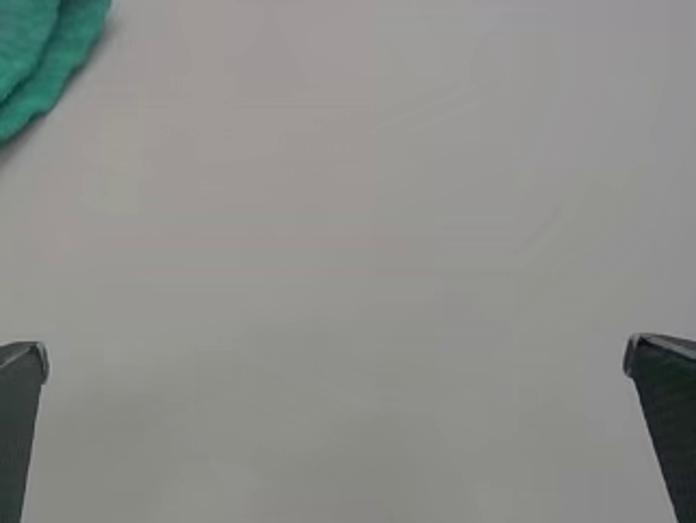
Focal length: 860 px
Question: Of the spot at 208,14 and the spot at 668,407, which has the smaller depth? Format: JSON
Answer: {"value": "spot at 668,407"}

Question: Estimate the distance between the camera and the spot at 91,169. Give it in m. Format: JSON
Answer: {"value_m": 0.249}

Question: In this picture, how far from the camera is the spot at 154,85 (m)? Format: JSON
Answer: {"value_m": 0.271}

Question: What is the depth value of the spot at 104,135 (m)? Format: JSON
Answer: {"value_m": 0.258}

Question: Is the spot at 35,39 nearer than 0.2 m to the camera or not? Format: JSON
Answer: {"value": false}

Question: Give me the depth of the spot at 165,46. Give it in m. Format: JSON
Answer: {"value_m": 0.283}

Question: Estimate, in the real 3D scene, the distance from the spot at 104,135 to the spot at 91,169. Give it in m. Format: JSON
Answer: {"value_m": 0.015}

